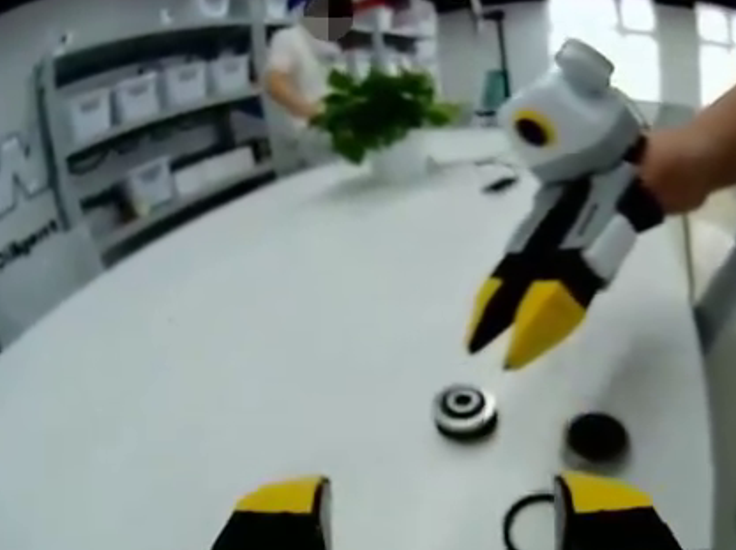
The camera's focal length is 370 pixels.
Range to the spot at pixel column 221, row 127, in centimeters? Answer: The camera sees the spot at pixel column 221, row 127 at a depth of 258.7 centimeters.
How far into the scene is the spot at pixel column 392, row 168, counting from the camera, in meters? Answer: The spot at pixel column 392, row 168 lies at roughly 0.889 meters from the camera.
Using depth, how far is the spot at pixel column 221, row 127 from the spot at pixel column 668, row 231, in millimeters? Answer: As the crow flies, the spot at pixel column 221, row 127 to the spot at pixel column 668, row 231 is 2886 millimeters.
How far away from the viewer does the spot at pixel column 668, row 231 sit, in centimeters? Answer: Seen from the camera, the spot at pixel column 668, row 231 lies at a depth of 42.0 centimeters.
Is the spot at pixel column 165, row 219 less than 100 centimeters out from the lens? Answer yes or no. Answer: no
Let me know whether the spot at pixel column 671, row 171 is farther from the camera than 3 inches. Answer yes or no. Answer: yes
